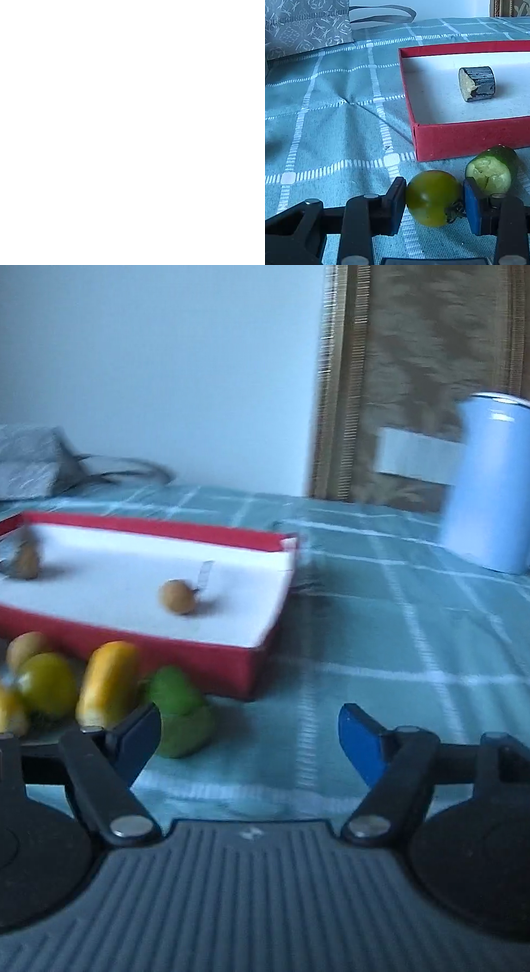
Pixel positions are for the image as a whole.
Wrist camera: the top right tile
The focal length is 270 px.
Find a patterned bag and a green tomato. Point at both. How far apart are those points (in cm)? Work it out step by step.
Patterned bag: pixel (294, 20), depth ≈ 42.0 cm
Green tomato: pixel (432, 198), depth ≈ 13.2 cm
Difference in the image plane ≈ 33.7 cm
Depth difference = 42.0 - 13.2 = 28.8 cm
Distance = √(difference in the image plane² + depth difference²) = √(33.7² + 28.8²) = 44.3 cm
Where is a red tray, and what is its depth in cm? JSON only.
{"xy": [466, 146], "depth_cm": 20.0}
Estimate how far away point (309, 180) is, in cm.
18.8
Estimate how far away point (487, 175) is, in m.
0.16
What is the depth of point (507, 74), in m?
0.34
